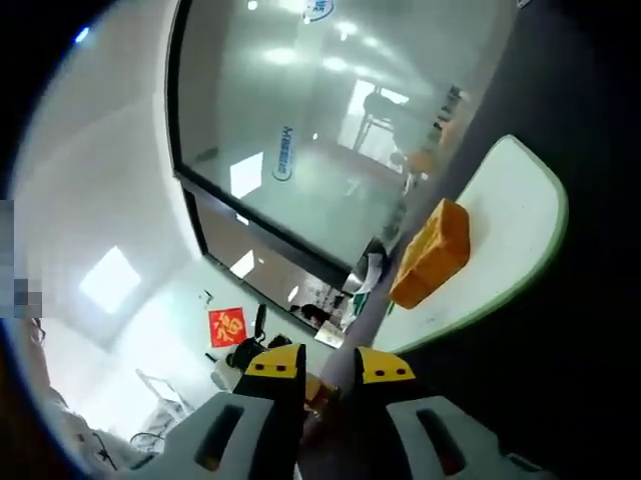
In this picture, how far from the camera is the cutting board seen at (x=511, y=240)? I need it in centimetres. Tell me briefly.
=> In this image, the depth of the cutting board seen at (x=511, y=240) is roughly 9.9 cm.
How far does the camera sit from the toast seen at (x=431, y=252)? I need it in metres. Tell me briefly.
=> Looking through the camera, the toast seen at (x=431, y=252) is about 0.165 m away.
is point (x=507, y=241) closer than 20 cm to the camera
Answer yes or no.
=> Yes
